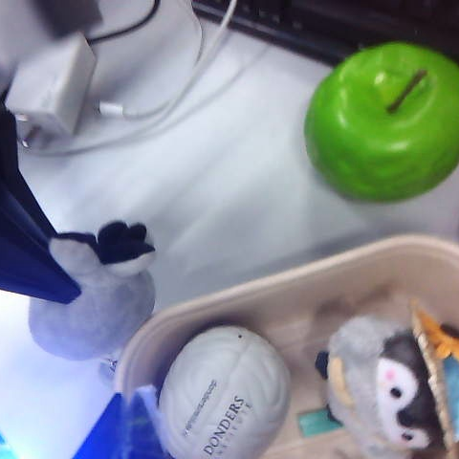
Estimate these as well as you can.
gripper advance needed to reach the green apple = 14 cm
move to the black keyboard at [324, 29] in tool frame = right: 10 cm, up: 4 cm, forward: 24 cm
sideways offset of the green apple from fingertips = right: 11 cm
